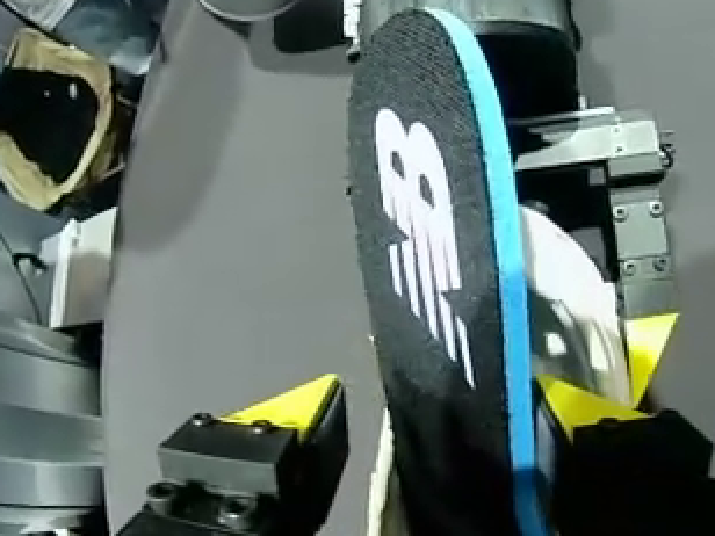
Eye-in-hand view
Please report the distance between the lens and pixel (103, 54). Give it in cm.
About 105.6 cm from the camera.
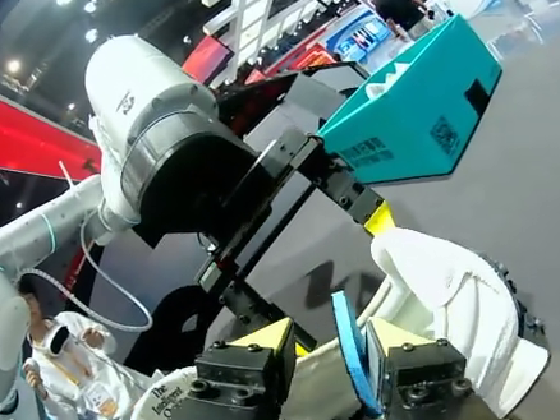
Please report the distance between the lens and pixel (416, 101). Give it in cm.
About 29.0 cm from the camera.
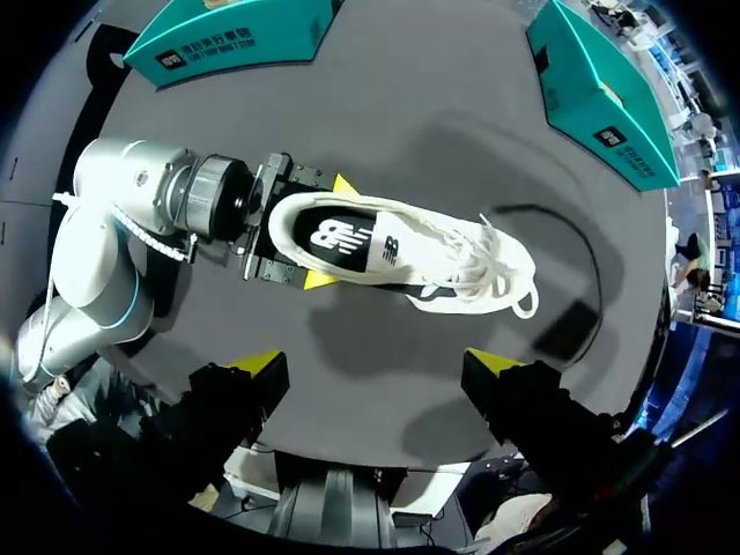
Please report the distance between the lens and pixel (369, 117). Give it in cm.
About 27.9 cm from the camera.
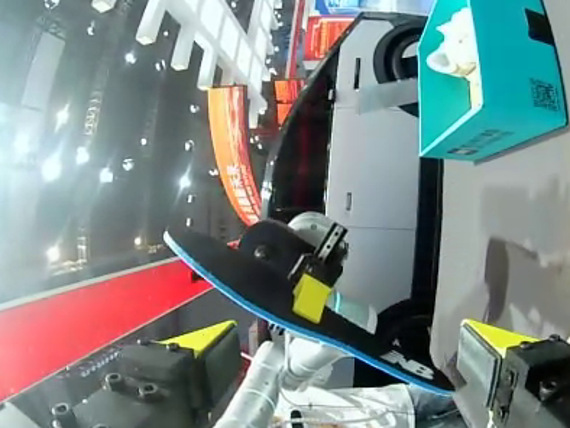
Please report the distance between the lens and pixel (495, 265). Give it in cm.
About 49.0 cm from the camera.
